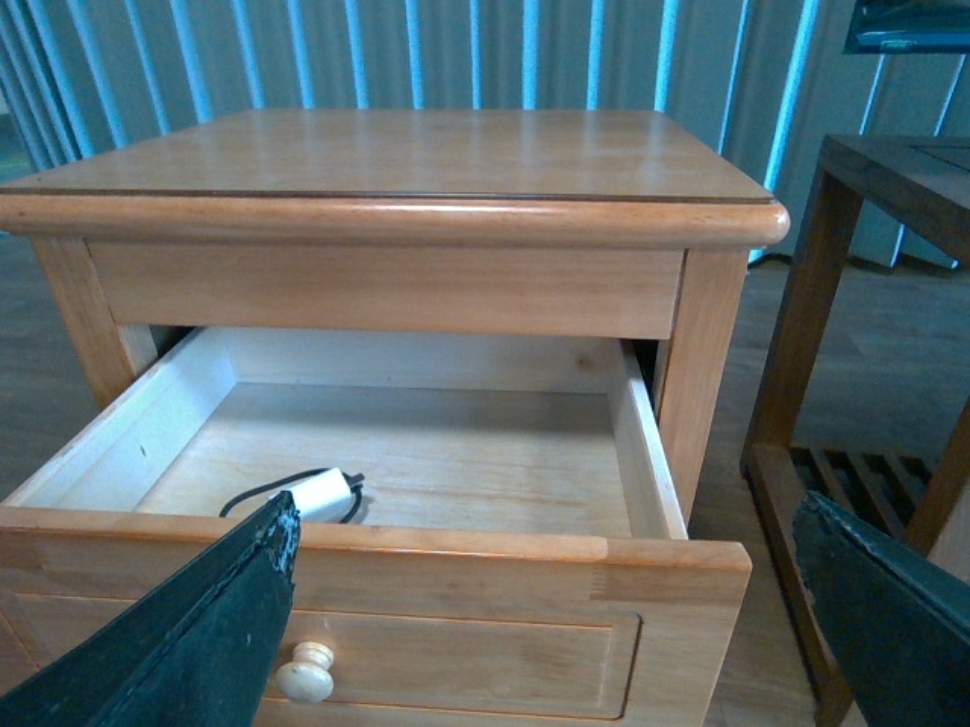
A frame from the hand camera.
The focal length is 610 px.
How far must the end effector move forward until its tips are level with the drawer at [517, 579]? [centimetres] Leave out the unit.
9.5
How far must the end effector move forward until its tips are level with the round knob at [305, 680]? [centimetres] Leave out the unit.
8.3
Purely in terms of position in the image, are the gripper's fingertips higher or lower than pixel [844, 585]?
higher
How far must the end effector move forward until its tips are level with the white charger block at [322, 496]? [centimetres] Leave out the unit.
21.0
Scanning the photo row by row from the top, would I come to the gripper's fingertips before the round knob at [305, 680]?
yes
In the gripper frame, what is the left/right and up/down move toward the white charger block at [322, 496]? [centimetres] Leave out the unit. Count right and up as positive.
(-11.1, -18.6)
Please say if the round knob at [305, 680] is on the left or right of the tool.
left
